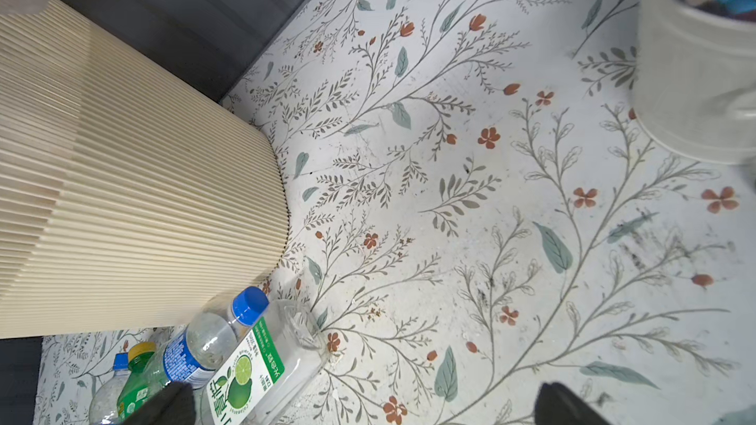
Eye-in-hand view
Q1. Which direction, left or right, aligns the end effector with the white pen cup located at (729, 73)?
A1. Right, I think.

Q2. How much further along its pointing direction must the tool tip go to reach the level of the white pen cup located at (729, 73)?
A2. 3 inches or so.

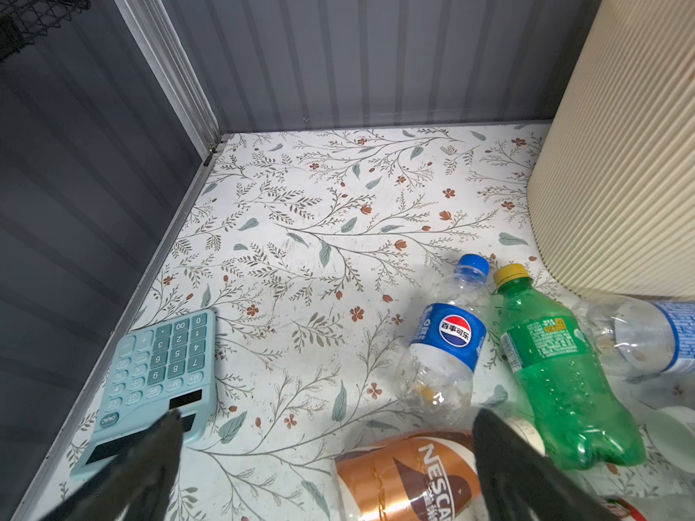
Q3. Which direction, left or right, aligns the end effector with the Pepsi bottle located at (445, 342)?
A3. Right, I think.

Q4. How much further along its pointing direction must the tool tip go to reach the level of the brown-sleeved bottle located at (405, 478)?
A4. 2 inches or so.

